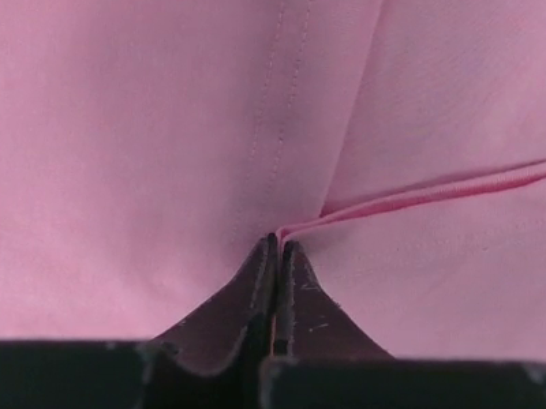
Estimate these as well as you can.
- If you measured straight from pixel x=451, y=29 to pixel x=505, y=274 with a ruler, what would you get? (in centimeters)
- Approximately 7.9 centimeters.
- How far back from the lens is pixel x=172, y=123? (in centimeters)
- The camera is 13.8 centimeters from pixel x=172, y=123.
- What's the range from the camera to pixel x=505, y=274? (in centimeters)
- I'd estimate 16.3 centimeters.
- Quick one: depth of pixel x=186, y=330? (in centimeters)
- About 8.6 centimeters from the camera.
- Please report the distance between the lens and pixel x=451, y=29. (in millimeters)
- Depth: 128 millimeters.
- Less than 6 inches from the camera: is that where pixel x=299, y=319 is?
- yes
